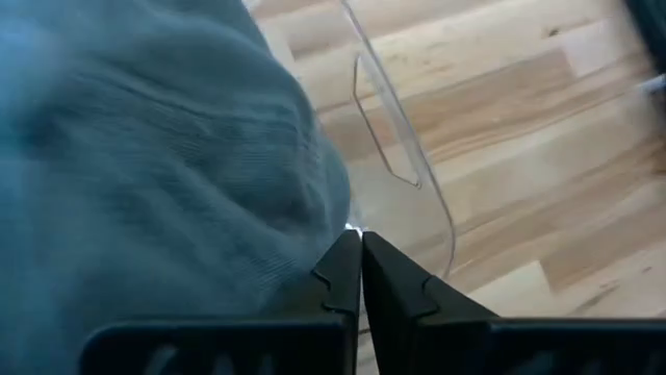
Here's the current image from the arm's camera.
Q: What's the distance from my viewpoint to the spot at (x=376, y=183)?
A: Its depth is about 26.7 cm.
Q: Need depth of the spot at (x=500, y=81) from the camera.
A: Somewhere near 29.7 cm.
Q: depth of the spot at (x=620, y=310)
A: About 28.7 cm.
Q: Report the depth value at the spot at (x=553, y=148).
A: Approximately 29.7 cm.
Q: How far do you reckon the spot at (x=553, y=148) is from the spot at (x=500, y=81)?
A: Looks like 7.6 cm.
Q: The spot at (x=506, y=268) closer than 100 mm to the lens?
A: No.
